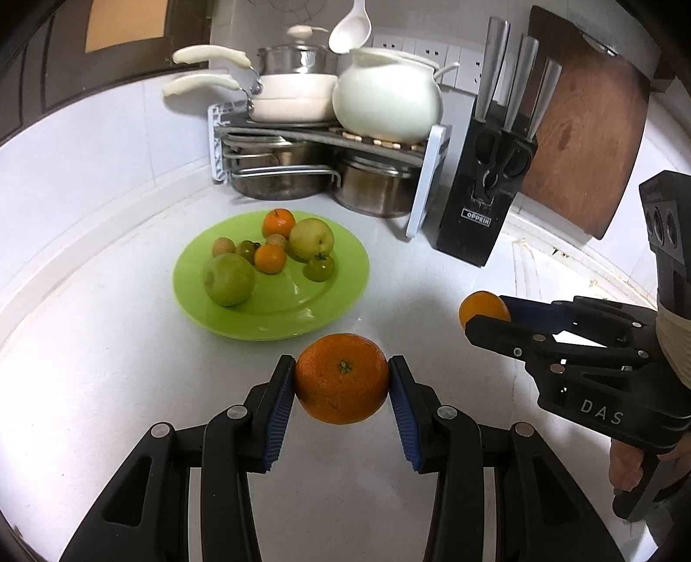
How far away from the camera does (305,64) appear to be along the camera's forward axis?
31.8 centimetres

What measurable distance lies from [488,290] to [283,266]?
0.859 ft

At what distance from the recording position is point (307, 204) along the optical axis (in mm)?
436

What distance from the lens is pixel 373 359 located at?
0.11m

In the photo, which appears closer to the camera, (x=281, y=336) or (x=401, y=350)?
(x=281, y=336)

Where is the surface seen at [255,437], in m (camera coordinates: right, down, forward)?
(-0.027, 0.046, 0.067)

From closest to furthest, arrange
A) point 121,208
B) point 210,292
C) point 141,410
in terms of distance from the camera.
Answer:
point 141,410
point 210,292
point 121,208

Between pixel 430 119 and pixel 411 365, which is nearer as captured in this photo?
pixel 411 365

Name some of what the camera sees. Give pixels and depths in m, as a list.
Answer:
- green plate (336,298): 0.258 m
- white counter (127,303): 0.232 m
- black knife block (480,215): 0.322 m
- white teapot (388,102): 0.269 m

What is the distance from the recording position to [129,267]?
10.80 inches

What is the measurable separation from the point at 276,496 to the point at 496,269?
1.290 ft

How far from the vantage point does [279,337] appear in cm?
21.1

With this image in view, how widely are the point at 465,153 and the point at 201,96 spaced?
0.45 m

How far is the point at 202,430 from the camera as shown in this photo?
6.9 cm

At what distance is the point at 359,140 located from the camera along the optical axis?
0.32 metres

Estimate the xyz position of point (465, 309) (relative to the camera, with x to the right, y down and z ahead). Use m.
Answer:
(0.077, 0.017, 0.159)

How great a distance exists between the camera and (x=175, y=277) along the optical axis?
9.64 inches

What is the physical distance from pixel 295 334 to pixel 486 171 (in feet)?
0.94
